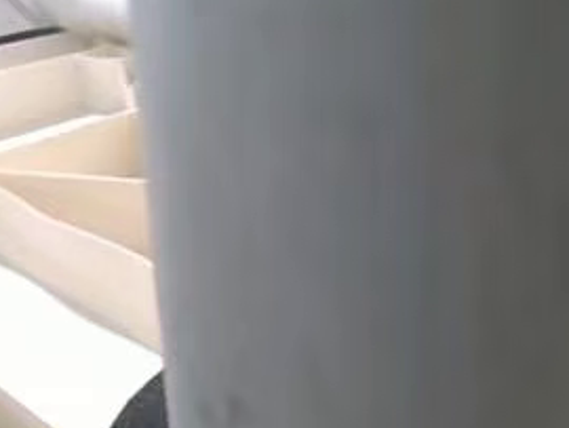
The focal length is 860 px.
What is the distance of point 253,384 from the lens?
52mm

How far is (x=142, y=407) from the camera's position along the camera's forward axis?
7.5cm

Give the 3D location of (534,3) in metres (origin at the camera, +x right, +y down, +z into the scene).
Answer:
(0.012, -0.010, 0.042)

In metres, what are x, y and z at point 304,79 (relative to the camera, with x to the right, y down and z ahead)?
(0.001, -0.007, 0.046)

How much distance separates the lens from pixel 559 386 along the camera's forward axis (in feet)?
0.16

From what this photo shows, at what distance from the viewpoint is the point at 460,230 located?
46mm

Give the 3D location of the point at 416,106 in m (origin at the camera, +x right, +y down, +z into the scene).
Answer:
(0.007, -0.006, 0.045)

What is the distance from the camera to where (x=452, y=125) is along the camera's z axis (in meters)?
0.04

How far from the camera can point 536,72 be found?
0.141ft

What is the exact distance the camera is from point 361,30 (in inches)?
1.74

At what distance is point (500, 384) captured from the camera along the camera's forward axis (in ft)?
0.16

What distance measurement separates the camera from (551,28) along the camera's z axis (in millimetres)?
42
